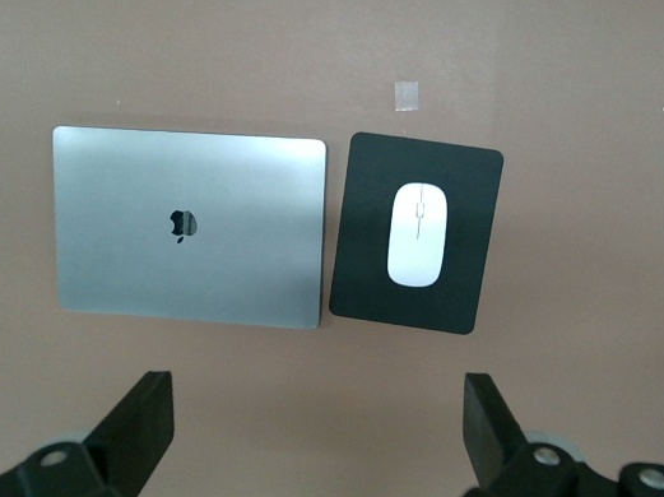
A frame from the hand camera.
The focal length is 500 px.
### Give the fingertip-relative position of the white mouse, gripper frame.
right: 0.083 metres, up: 0.019 metres, forward: 0.371 metres

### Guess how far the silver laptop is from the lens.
0.541 metres

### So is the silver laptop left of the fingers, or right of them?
left

